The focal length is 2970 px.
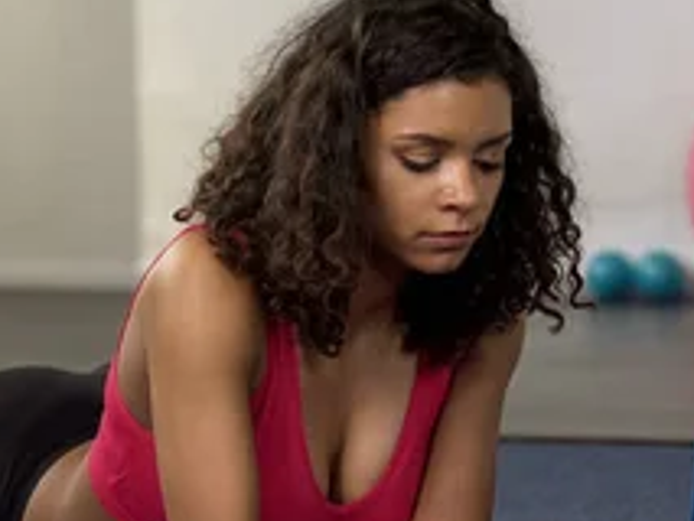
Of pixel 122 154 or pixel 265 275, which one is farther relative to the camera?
pixel 122 154

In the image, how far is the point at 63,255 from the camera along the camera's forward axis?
23.0ft

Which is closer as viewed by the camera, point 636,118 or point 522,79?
point 522,79

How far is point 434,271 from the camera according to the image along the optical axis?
95.5 inches

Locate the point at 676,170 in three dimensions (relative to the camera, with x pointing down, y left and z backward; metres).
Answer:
(-0.20, -0.75, -6.75)

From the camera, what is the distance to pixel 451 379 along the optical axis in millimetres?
2574

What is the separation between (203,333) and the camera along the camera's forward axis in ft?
7.83

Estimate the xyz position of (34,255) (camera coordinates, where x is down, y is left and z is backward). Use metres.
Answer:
(-0.01, 0.74, -7.02)

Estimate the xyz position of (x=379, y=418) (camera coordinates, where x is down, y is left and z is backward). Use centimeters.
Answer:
(14, -3, -255)

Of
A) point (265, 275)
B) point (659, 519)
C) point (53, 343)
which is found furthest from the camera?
point (53, 343)

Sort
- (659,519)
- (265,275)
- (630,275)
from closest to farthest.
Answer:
1. (265,275)
2. (659,519)
3. (630,275)

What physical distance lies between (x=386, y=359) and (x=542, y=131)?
239mm

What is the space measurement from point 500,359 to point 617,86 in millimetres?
4241

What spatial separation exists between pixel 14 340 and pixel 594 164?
1685mm

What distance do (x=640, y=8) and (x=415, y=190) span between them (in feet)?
14.6

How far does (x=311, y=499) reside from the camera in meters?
2.50

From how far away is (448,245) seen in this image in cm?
237

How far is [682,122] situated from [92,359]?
1980 millimetres

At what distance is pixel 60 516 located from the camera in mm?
2712

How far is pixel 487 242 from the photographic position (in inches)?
100

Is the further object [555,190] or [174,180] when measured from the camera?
[174,180]

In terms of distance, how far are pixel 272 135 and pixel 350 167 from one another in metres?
0.10

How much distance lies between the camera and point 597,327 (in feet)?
19.7
